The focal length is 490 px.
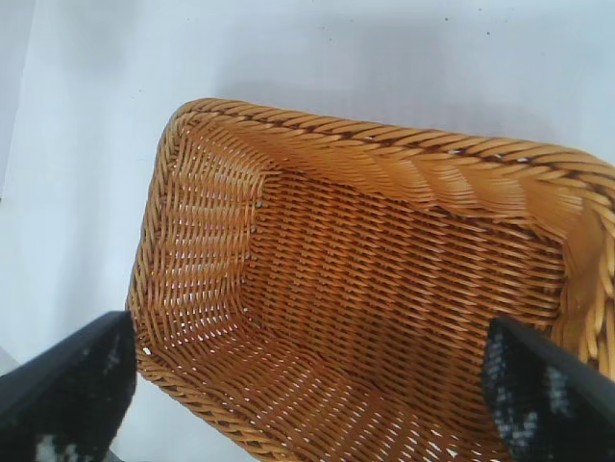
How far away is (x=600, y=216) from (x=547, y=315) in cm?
9.0

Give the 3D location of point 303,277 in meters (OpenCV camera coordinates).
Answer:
(-0.005, 0.040, 0.340)

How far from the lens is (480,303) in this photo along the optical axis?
270 millimetres

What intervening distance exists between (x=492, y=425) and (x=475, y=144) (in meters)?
0.155

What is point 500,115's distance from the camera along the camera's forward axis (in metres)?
0.280

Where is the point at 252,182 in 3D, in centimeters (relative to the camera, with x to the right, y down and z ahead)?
(-4.3, -2.8, 36.2)

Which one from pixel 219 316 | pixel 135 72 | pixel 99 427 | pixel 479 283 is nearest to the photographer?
pixel 99 427

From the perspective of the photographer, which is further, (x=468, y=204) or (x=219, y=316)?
(x=219, y=316)

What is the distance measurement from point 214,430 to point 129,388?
0.955 feet

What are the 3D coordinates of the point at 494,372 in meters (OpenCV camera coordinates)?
(0.043, 0.036, 0.116)

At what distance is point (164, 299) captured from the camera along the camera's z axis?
0.341 m

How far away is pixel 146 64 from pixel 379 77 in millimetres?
249

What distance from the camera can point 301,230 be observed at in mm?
342

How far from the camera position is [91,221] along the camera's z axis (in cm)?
49.3

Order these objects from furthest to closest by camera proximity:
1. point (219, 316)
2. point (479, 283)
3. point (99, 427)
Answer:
point (219, 316) > point (479, 283) > point (99, 427)

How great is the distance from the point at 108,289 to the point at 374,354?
28.3 cm

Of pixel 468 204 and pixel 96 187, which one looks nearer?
pixel 468 204

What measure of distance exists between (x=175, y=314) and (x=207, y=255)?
0.046 m

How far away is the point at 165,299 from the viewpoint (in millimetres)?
341

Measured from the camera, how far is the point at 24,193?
1.879ft

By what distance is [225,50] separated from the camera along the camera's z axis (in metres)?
0.408

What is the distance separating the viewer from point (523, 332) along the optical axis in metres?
0.109

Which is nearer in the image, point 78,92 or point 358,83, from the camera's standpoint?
point 358,83
